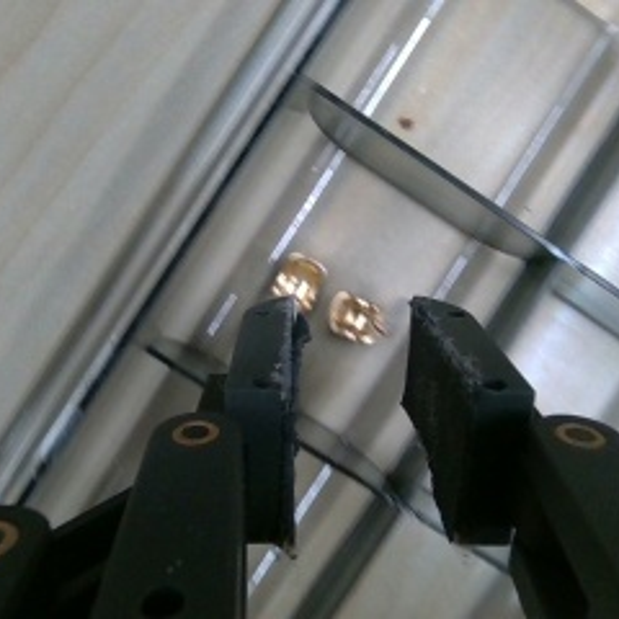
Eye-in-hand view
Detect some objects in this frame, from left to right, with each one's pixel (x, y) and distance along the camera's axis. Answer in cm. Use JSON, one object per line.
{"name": "small brass fitting", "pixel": [297, 277], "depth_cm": 13.3}
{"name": "small brass fitting", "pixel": [354, 318], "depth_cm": 13.3}

